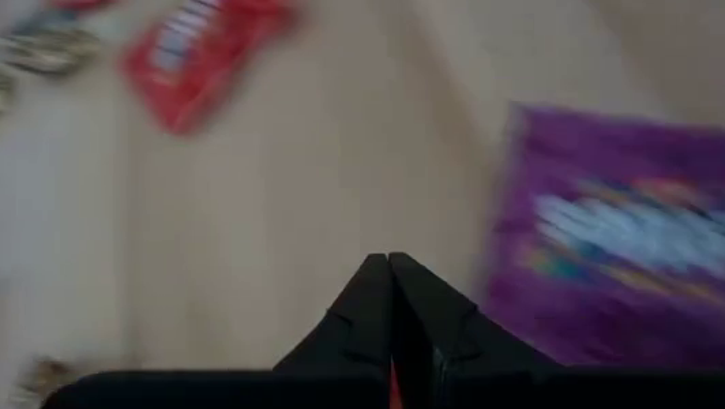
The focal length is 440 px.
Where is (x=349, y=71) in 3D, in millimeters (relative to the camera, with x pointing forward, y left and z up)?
(165, 5, 50)

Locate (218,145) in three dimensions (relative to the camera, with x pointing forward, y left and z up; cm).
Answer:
(17.3, 5.8, 2.4)

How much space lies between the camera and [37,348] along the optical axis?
0.17m

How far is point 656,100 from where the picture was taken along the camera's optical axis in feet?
0.41

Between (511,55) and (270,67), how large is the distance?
3.67 inches

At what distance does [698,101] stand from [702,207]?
1.22 inches

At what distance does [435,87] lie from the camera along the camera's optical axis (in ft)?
0.49

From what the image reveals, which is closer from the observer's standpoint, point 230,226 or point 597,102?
point 597,102

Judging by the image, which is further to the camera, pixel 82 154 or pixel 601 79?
pixel 82 154

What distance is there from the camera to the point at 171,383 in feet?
0.11

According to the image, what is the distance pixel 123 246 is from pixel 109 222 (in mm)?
15

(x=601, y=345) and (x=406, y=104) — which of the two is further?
(x=406, y=104)

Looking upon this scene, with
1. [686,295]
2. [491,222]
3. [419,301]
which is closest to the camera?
[419,301]

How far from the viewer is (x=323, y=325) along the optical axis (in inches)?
2.75

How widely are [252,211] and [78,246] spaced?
0.279ft

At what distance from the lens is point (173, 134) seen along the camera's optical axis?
0.18 metres

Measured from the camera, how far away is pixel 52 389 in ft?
0.50

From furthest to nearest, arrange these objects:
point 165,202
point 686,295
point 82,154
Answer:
point 82,154
point 165,202
point 686,295

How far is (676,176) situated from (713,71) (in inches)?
1.31

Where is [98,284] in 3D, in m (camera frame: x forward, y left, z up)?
(0.168, 0.104, -0.032)

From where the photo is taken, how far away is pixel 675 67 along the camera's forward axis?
5.01 inches

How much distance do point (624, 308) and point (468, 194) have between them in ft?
0.16

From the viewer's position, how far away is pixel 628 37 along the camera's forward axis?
0.442ft
